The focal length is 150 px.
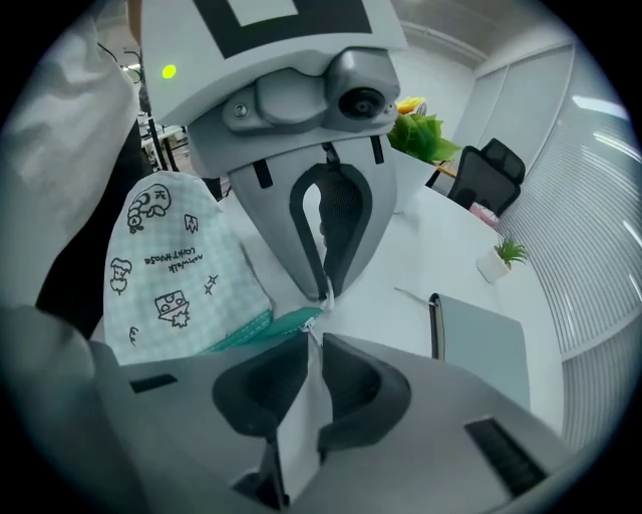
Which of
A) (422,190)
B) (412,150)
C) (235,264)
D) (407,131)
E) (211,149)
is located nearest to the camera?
(211,149)

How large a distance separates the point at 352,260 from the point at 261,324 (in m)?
0.079

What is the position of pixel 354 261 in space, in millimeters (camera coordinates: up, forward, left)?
(-3, 115, -28)

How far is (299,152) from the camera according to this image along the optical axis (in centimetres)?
7.9

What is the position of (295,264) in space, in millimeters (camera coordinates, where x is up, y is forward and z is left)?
(-5, 106, 16)

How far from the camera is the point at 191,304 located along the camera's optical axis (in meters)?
0.087

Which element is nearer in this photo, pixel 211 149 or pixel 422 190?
pixel 211 149

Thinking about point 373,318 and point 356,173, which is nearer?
point 356,173

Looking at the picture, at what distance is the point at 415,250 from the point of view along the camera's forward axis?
0.188m

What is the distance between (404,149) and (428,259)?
0.157 metres

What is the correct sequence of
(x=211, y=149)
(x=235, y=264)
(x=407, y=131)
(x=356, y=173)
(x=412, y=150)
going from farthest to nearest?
(x=412, y=150)
(x=407, y=131)
(x=235, y=264)
(x=356, y=173)
(x=211, y=149)

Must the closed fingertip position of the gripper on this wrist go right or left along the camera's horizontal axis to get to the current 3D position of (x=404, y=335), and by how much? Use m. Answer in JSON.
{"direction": "right", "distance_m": 0.084}

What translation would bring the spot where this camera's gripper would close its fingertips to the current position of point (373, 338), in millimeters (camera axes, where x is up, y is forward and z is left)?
(-15, 6, -52)

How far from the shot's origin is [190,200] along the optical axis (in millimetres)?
106

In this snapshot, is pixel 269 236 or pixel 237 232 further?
pixel 237 232

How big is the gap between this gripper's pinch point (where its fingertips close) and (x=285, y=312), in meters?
0.024

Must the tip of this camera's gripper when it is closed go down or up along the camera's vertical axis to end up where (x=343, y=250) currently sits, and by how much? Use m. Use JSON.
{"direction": "up", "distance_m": 0.058}

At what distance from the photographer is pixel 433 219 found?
258 mm

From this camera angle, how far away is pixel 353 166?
0.090 m

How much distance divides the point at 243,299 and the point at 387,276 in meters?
0.139

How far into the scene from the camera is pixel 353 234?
4.32 inches

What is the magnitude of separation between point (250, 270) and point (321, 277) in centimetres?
6.1

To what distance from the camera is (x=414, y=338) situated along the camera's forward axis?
115 millimetres

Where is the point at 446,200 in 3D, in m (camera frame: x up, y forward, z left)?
(0.171, 0.360, -0.385)

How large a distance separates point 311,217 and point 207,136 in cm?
15.1

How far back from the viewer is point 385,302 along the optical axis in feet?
0.441

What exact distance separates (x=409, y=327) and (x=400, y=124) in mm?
235
